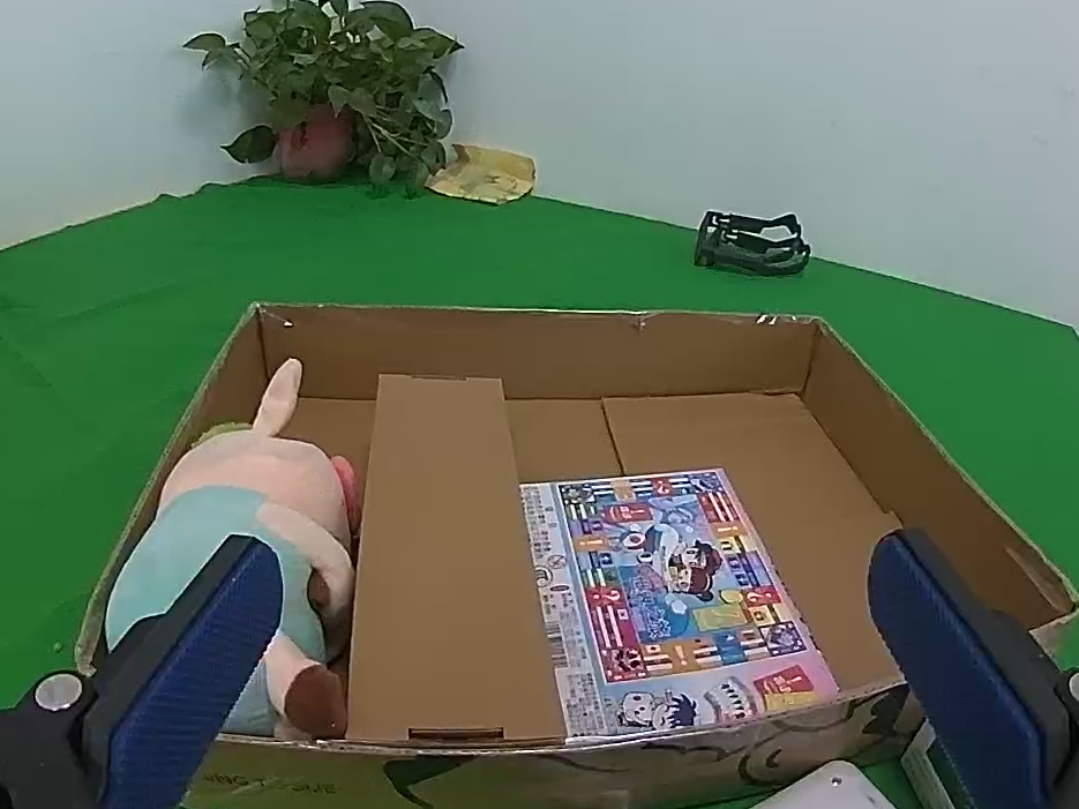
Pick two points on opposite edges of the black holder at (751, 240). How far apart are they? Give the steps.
Real size ≈ 17.9 cm
Opposite edges: (695, 241), (809, 246)
Apparent size = √((809 − 695)² + (246 − 241)²) = 114 px
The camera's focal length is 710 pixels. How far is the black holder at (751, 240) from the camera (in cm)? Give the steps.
Depth = focal length × real size ÷ apparent size = 710 × 17.9 ÷ 114 = 111.5 cm
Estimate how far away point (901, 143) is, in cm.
101.0
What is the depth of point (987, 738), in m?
0.064
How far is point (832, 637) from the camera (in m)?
0.373
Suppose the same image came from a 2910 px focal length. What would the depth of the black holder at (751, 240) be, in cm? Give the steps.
Depth = focal length × real size ÷ apparent size = 2910 × 17.9 ÷ 114 = 456.9 cm
